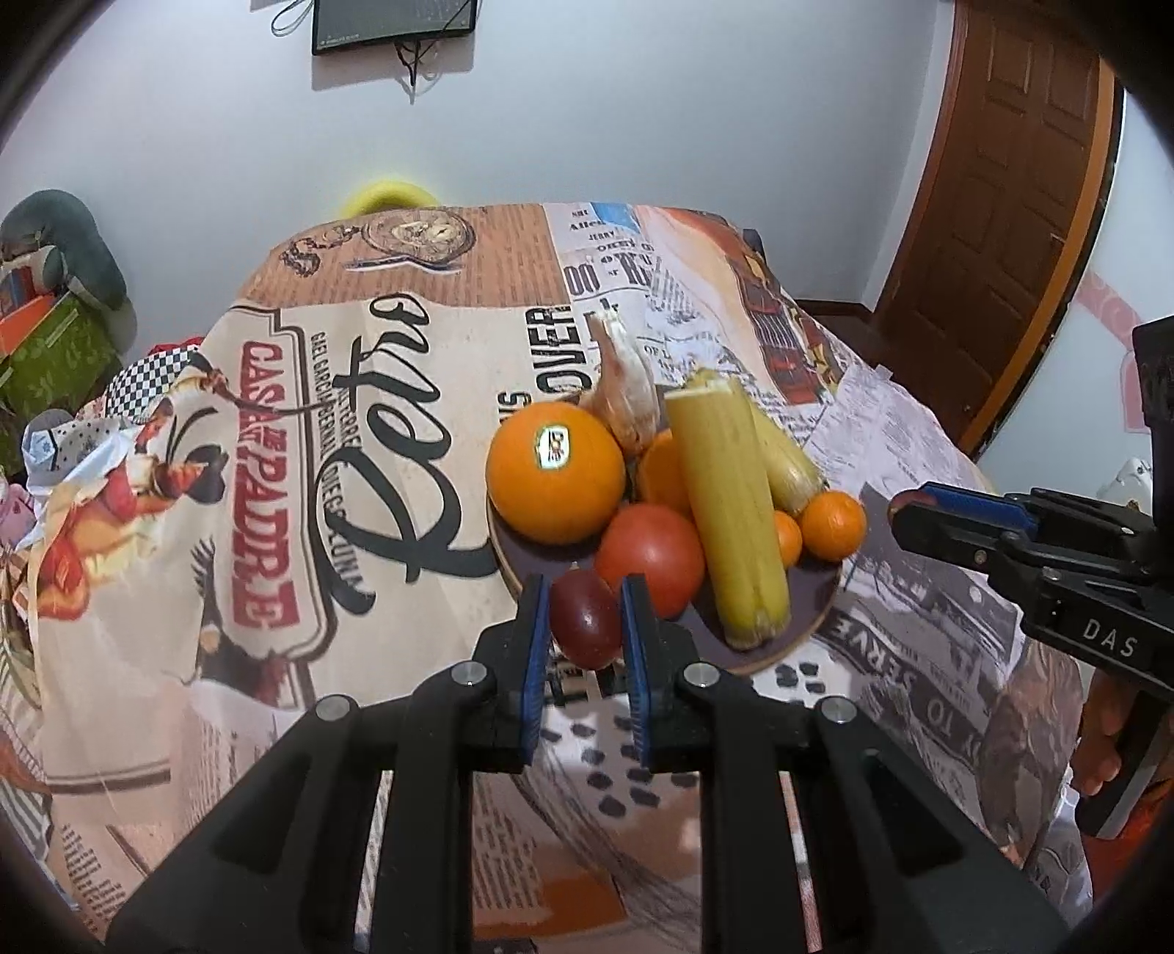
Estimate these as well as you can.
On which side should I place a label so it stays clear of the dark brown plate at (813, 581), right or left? left
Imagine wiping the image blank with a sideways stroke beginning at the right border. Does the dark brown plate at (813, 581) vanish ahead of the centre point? yes
